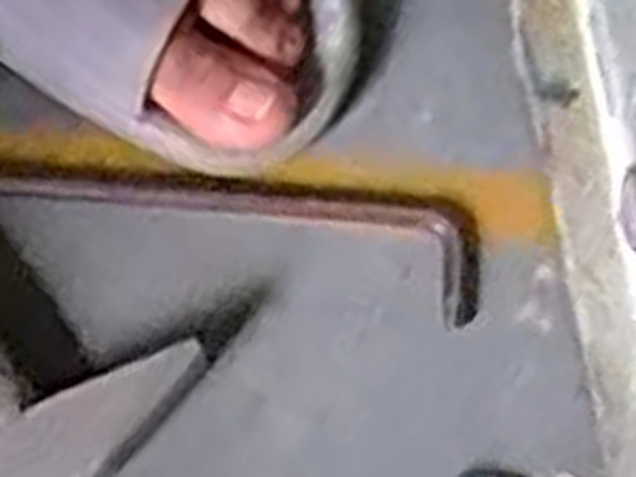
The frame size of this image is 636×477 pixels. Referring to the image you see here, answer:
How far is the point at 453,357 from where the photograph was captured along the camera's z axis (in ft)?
1.650

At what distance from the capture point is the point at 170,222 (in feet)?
1.689

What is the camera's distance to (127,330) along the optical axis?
515mm

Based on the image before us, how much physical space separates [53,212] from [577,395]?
18.0cm

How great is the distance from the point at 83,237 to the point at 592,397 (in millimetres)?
173

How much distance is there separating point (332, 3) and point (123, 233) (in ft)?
0.332

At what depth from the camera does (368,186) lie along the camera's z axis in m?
0.520

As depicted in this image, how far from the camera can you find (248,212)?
1.679 ft

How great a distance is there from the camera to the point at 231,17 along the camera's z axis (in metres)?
0.501

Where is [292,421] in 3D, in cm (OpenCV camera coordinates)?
(-0.8, 5.9, 50.6)

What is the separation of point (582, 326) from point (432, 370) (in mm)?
51

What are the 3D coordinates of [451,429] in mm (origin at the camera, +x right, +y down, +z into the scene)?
(43, 61, 497)

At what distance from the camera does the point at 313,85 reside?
0.516 meters

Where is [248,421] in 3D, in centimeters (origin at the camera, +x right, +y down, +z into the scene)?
(-2.3, 5.9, 50.7)

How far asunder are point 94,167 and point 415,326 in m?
0.118

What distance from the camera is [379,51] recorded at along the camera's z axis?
0.536m

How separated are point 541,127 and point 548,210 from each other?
0.027 m

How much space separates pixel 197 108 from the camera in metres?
0.497
